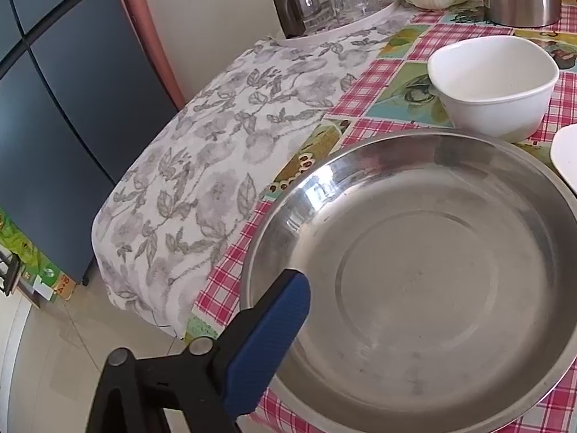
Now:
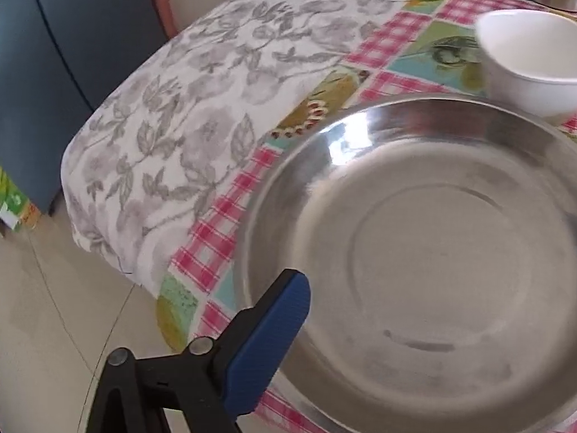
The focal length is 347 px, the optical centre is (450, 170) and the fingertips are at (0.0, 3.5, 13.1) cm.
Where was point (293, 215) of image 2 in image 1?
[286, 254]
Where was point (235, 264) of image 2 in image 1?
[241, 298]
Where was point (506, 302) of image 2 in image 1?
[478, 309]
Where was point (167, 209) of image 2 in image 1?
[187, 261]
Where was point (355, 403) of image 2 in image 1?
[347, 407]
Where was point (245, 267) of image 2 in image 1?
[247, 298]
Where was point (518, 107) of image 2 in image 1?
[476, 131]
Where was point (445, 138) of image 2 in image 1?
[414, 170]
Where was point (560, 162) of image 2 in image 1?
[518, 174]
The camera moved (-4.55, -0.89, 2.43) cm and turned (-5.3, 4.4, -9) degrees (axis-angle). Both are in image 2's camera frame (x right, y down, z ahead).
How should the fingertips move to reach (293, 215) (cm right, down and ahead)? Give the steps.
Match in image 1: (286, 254)
Lens distortion: too large to triangulate
Depth ≈ 20.9 cm
Right of the camera ≈ -10.3 cm
Down from the camera ≈ 2.9 cm
From the fingertips = (right, down, depth) − fingertips = (-10.3, 2.9, 20.9) − (0.0, 3.5, 13.1) = (-10.3, -0.6, 7.8) cm
Is that point where the fingertips would close? no
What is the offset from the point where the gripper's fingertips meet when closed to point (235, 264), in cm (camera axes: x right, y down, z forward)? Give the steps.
Match in image 1: (241, 298)
Lens distortion: too large to triangulate
Depth ≈ 16.0 cm
Right of the camera ≈ -11.9 cm
Down from the camera ≈ 5.2 cm
From the fingertips = (right, down, depth) − fingertips = (-11.9, 5.2, 16.0) − (0.0, 3.5, 13.1) = (-11.9, 1.7, 2.9) cm
Is that point where the fingertips would close? no
